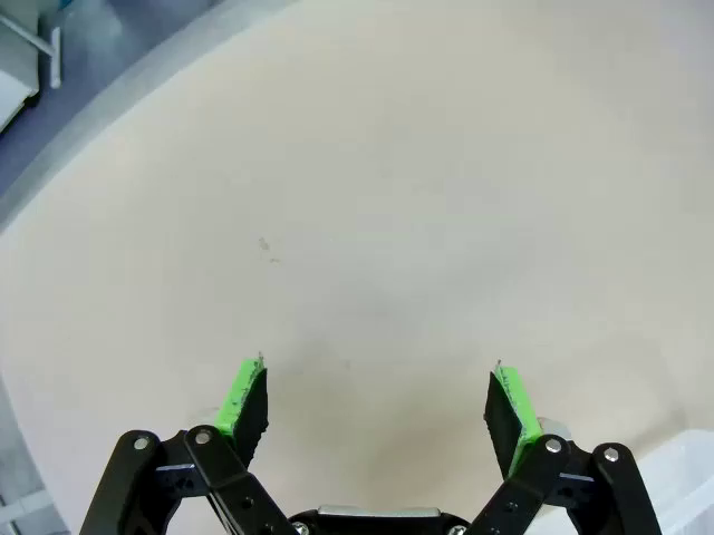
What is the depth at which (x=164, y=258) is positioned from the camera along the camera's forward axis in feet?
0.845

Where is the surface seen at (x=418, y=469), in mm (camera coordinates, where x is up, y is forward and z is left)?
(-120, 228, -44)

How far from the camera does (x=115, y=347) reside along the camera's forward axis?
9.79 inches

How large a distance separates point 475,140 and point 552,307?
0.407 feet

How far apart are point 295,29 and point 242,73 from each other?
5.7 centimetres

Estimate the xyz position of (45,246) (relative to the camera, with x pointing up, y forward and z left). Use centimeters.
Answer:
(2.4, 26.5, 24.7)

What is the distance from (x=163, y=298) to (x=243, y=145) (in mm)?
119

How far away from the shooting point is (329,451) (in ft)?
0.764

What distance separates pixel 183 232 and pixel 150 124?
0.332 feet

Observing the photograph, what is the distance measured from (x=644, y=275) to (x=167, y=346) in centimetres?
33.9

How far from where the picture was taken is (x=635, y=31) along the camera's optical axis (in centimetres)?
27.1

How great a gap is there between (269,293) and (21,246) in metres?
0.235

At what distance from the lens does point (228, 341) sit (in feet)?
0.806

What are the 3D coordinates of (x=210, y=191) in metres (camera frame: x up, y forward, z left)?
(0.059, 0.264, 0.095)

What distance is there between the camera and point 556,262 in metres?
0.245

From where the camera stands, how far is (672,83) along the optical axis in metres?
0.264

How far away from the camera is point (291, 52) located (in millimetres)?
279

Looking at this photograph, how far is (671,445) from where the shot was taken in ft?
0.715
